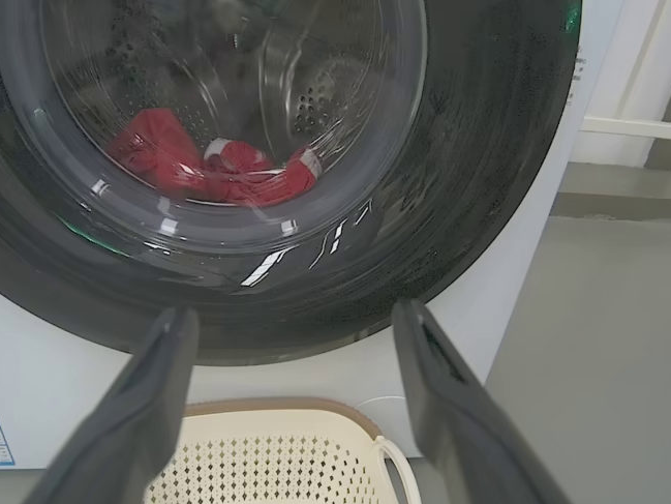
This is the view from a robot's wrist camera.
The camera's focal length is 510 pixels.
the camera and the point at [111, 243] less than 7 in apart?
No.
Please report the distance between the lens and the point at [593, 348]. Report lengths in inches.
34.0 in.
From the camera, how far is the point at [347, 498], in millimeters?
537 mm.
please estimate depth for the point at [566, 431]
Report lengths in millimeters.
698 mm.
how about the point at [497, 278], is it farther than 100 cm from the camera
No.
